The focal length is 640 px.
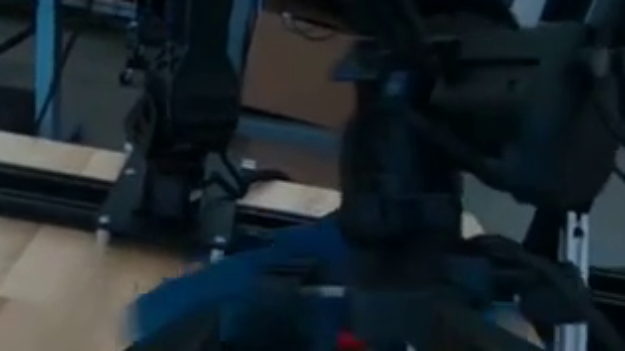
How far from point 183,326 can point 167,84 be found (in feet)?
1.530

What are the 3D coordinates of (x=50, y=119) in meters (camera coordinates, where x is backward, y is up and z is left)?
(-2.401, 0.209, 0.993)

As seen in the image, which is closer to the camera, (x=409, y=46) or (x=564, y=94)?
(x=564, y=94)

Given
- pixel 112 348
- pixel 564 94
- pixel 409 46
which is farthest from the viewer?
pixel 112 348

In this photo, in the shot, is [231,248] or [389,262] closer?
[389,262]

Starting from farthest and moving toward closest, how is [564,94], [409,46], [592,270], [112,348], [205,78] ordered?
[592,270] > [205,78] > [112,348] > [409,46] > [564,94]

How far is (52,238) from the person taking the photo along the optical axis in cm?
57.5

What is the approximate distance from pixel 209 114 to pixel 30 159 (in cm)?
26.4

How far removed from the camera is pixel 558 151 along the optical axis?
28.0cm

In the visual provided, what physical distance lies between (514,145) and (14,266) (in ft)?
1.398

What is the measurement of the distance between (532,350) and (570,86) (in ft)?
0.715

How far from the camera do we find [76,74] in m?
3.287

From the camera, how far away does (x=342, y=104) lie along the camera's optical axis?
2235 mm

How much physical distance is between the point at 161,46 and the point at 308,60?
1.662 meters

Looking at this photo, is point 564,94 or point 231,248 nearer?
point 564,94

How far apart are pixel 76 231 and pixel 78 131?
2219 millimetres

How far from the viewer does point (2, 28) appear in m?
3.623

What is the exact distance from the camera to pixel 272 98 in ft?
7.415

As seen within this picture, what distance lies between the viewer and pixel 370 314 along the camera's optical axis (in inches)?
12.00

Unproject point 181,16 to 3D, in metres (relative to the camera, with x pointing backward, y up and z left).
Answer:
(-0.526, 0.128, 0.107)

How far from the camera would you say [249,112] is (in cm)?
230.3

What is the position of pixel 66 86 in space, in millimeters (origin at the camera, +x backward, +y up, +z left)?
(-3112, 434, 1203)

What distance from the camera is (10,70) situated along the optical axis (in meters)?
3.073
